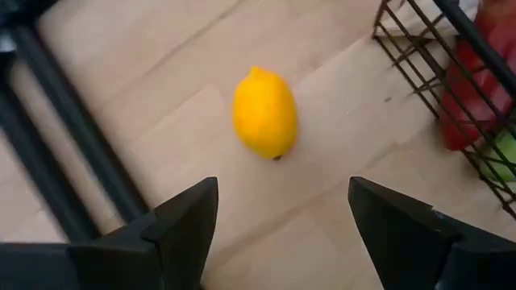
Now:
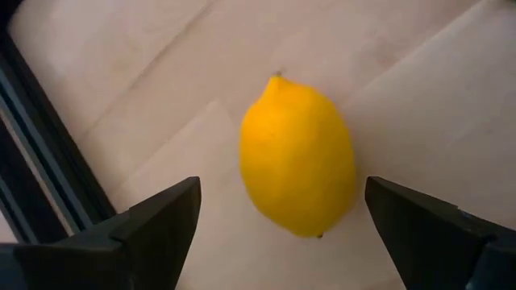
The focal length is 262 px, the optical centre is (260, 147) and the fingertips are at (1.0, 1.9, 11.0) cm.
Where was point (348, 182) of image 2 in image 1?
[293, 128]
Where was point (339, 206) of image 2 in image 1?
[289, 141]
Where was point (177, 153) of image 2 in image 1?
[180, 119]
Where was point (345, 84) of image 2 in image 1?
[293, 77]
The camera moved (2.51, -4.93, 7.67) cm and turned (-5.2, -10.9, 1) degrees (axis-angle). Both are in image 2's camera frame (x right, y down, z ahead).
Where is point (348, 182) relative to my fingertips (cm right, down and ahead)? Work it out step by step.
Same point in image 1: (293, 128)
Lens distortion: small
Corrected for the turn = (293, 128) rotated by (5.2, 10.9, -1) degrees = (346, 101)
Shift in y = 101 - 182 = -81 px
Pixels from centre = 101 - 147 = -46 px
Depth = (focal length * move down - pixels from centre * move ahead) / shift = (262 * (-4.93) - (-46) * 7.67) / (-81) = (-1291.66 - (-352.82)) / (-81) = -938.84 / (-81) = 11.6 cm
Right of the camera = (x - centre x) * depth / focal length = (348 - 260) * 11.6 / 262 = 3.9 cm
Down from the camera = (y - centre y) * depth / focal length = (182 - 147) * 11.6 / 262 = 1.5 cm
From the fingertips = (right, down, depth) - fingertips = (3.9, 1.5, 11.6) - (1.0, 1.9, 11.0) = (2.9, -0.4, 0.6) cm
Between the fingers? maybe
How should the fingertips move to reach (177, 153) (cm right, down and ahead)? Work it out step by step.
Same point in image 1: (180, 119)
Lens distortion: small
Corrected for the turn = (180, 119) rotated by (5.2, 10.9, -1) degrees = (231, 97)
Shift in y = 97 - 153 = -56 px
Pixels from centre = 97 - 147 = -50 px
Depth = (focal length * move down - pixels from centre * move ahead) / shift = (262 * (-4.93) - (-50) * 7.67) / (-56) = (-1291.66 - (-383.5)) / (-56) = -908.16 / (-56) = 16.2 cm
Right of the camera = (x - centre x) * depth / focal length = (177 - 260) * 16.2 / 262 = -5.1 cm
Down from the camera = (y - centre y) * depth / focal length = (153 - 147) * 16.2 / 262 = 0.4 cm
From the fingertips = (right, down, depth) - fingertips = (-5.1, 0.4, 16.2) - (1.0, 1.9, 11.0) = (-6.1, -1.5, 5.2) cm
Between the fingers? no
